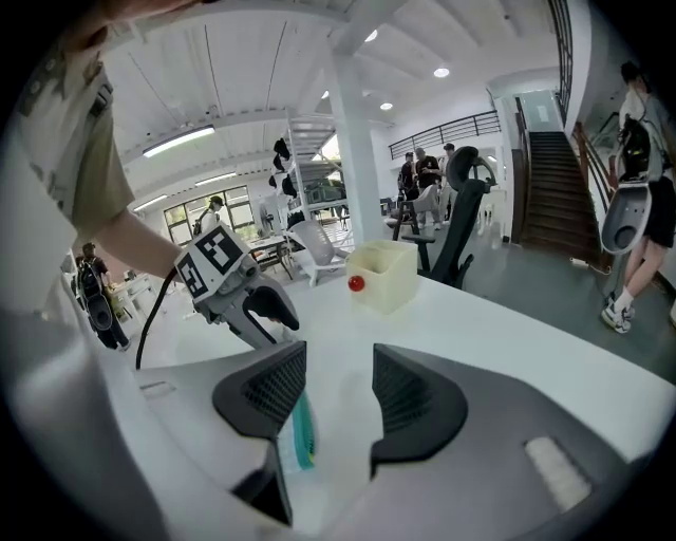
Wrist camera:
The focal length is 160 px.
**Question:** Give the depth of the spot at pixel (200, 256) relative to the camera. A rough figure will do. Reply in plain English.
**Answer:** Close to 15 cm.

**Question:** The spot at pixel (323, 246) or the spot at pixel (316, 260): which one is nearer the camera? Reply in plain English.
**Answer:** Looks like the spot at pixel (316, 260).

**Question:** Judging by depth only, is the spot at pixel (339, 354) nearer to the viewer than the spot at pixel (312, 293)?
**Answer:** yep

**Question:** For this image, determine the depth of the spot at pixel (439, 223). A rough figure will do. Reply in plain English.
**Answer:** 301 cm or so.

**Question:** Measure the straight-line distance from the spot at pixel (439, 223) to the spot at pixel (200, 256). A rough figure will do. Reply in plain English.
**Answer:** Straight line: 374 cm.

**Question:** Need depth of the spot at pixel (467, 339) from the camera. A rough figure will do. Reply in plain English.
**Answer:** Close to 18 cm.

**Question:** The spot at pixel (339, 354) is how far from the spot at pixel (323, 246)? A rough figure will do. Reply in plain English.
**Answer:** It comes to 126 cm.

